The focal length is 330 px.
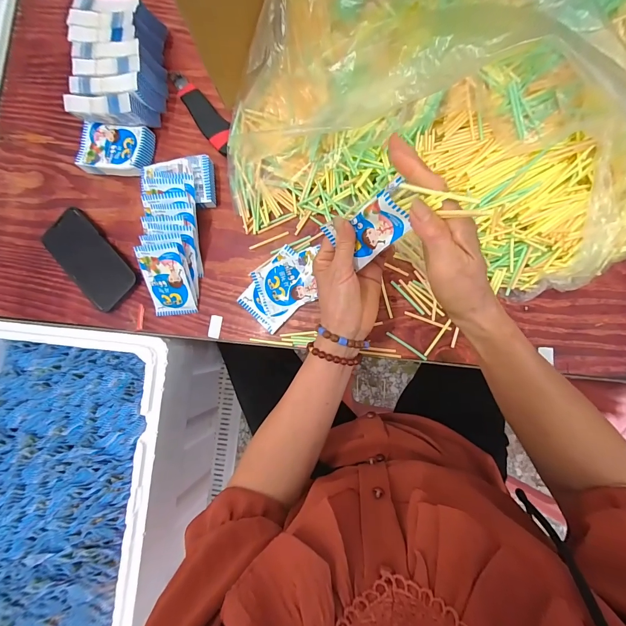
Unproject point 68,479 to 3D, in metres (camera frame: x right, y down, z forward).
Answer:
(-0.444, 0.303, 0.594)

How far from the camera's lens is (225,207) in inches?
19.46

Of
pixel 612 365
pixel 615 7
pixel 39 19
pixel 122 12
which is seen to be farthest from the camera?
pixel 39 19

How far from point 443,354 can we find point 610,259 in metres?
0.224

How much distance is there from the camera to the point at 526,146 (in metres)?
0.374

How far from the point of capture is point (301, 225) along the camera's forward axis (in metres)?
0.464

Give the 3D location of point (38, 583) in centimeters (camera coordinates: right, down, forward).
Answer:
(-47.7, 47.0, 56.7)

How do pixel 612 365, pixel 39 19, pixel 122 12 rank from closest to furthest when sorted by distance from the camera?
pixel 612 365 < pixel 122 12 < pixel 39 19

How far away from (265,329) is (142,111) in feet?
1.185

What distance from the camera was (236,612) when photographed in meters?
0.188

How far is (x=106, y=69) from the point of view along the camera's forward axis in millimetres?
455

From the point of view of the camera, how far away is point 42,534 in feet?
1.944

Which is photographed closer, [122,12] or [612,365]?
[612,365]

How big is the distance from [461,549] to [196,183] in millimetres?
497

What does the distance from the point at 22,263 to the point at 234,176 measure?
38.4cm

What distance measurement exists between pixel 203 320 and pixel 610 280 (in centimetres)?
53.8

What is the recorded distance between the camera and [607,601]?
0.193m

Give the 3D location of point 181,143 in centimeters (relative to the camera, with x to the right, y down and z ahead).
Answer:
(-20.6, -26.6, 51.1)

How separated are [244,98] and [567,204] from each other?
431mm

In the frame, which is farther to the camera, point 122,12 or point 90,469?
point 90,469

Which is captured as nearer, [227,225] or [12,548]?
[227,225]

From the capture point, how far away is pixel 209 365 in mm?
606

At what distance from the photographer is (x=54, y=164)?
0.532 metres
